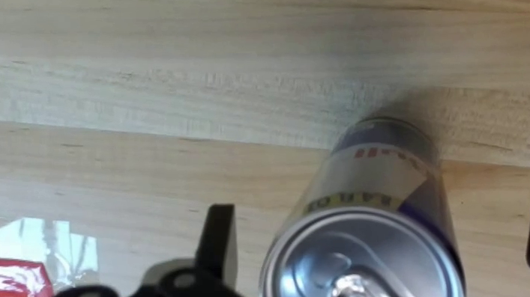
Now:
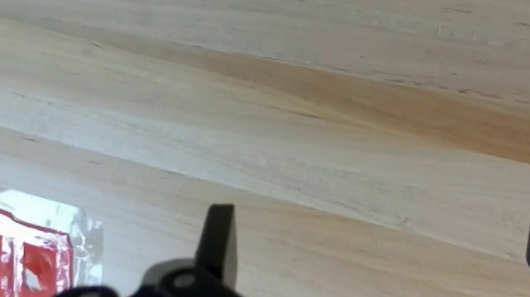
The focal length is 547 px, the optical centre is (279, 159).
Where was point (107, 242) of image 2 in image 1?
[104, 266]
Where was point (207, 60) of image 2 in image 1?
out of view
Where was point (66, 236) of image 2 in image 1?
[39, 267]
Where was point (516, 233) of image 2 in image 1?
out of view
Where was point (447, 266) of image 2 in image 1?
out of view
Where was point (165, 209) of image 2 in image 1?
[192, 201]
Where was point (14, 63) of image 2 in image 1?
out of view
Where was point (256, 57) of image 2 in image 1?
out of view
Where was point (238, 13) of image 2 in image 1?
out of view
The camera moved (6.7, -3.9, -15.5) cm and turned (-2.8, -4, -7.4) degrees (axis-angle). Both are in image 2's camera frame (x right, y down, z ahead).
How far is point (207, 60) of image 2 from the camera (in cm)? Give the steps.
Same point in image 1: out of view, so can't triangulate
Estimated depth ≈ 40.8 cm
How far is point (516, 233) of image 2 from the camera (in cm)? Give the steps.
Same point in image 1: out of view, so can't triangulate
Estimated depth ≈ 36.6 cm
